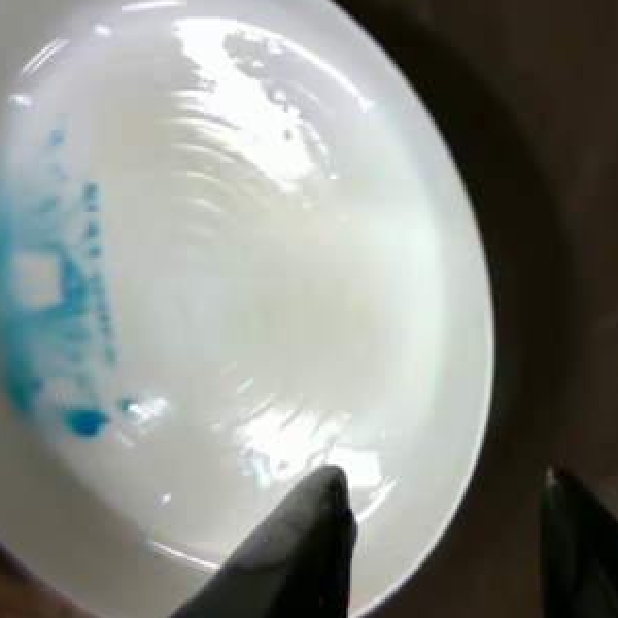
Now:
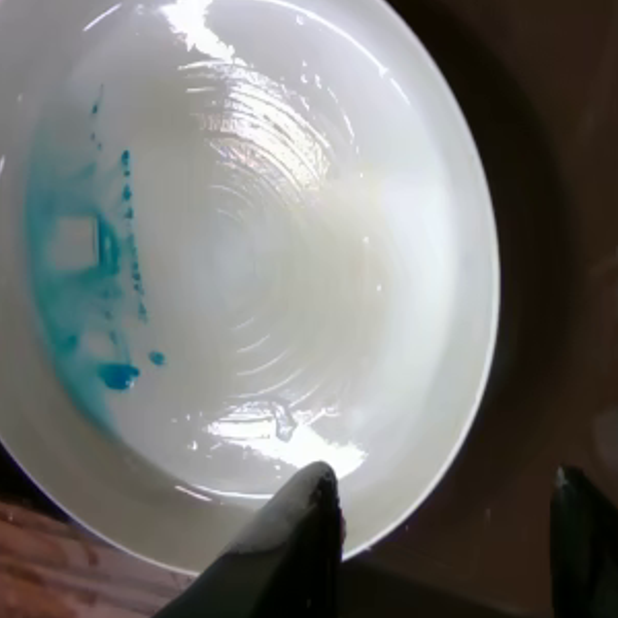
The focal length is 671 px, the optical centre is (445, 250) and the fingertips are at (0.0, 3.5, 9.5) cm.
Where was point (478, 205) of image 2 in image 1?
[470, 249]
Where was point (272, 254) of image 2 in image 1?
[251, 293]
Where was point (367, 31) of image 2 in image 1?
[346, 61]
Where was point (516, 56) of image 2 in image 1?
[511, 90]
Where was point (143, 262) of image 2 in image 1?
[111, 302]
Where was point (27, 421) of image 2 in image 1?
out of view
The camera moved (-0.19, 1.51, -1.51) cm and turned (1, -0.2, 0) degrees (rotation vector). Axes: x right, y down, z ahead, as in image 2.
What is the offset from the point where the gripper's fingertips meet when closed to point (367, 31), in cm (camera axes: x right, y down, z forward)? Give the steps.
Match in image 1: (346, 61)
Lens distortion: small
Without the rotation = (346, 61) rotated by (-1, 0.2, 0) degrees = (349, 74)
Disparity in y = 74 - 31 = 43 px
Pixels from centre = 74 - 250 = -176 px
Depth = (focal length * move down - pixels from centre * move ahead) / disparity = (671 * 1.51 - (-176) * (-1.51)) / 43 = (1013.21 - 265.76) / 43 = 747.45 / 43 = 17.4 cm
Right of the camera = (x - centre x) * depth / focal length = (367 - 445) * 17.4 / 671 = -2.0 cm
Down from the camera = (y - centre y) * depth / focal length = (31 - 250) * 17.4 / 671 = -5.7 cm
From the fingertips = (right, down, depth) - fingertips = (-2.0, -5.7, 17.4) - (0.0, 3.5, 9.5) = (-2.0, -9.2, 7.9) cm
Between the fingers? no
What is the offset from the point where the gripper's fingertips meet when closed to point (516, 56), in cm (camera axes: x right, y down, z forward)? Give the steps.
Match in image 1: (511, 90)
Lens distortion: small
Without the rotation = (511, 90) rotated by (-1, 0.2, 0) degrees = (513, 102)
Disparity in y = 102 - 56 = 46 px
Pixels from centre = 102 - 250 = -148 px
Depth = (focal length * move down - pixels from centre * move ahead) / disparity = (671 * 1.51 - (-148) * (-1.51)) / 46 = (1013.21 - 223.48) / 46 = 789.73 / 46 = 17.2 cm
Right of the camera = (x - centre x) * depth / focal length = (516 - 445) * 17.2 / 671 = 1.8 cm
Down from the camera = (y - centre y) * depth / focal length = (56 - 250) * 17.2 / 671 = -5.0 cm
From the fingertips = (right, down, depth) - fingertips = (1.8, -5.0, 17.2) - (0.0, 3.5, 9.5) = (1.8, -8.5, 7.7) cm
Between the fingers? no
